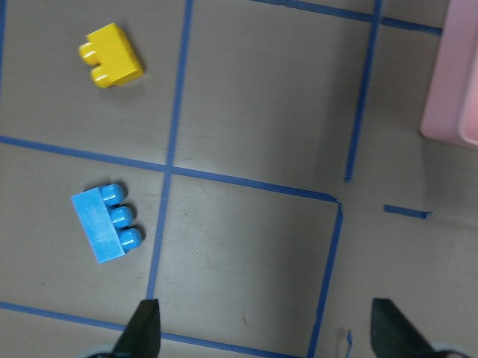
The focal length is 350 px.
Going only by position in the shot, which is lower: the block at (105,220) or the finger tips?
the finger tips
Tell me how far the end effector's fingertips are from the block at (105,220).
around 34.2 centimetres
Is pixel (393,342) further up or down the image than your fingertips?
down
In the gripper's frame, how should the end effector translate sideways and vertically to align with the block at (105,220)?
18.9 centimetres to the left and 2.6 centimetres down
